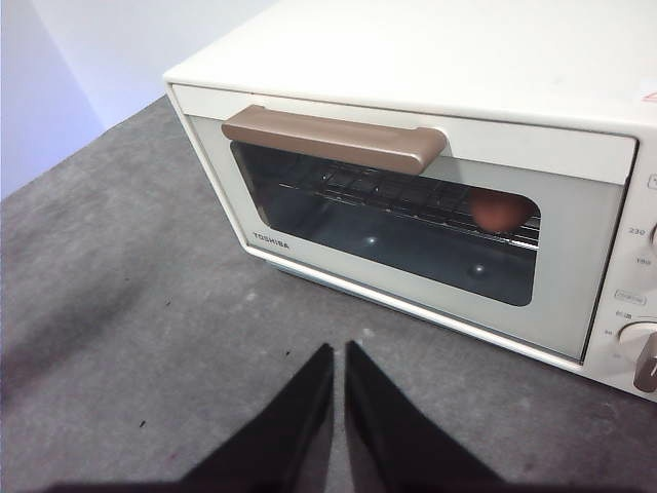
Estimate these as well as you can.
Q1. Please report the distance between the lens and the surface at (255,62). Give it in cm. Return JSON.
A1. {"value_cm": 30.9}

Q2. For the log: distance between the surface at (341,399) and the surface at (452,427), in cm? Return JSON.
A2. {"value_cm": 8.0}

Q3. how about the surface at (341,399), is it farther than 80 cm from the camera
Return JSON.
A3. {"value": false}

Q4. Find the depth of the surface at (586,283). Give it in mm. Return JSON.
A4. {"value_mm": 242}

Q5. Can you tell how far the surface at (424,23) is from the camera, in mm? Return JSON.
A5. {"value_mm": 297}

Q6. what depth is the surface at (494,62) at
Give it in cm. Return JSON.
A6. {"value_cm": 23.8}

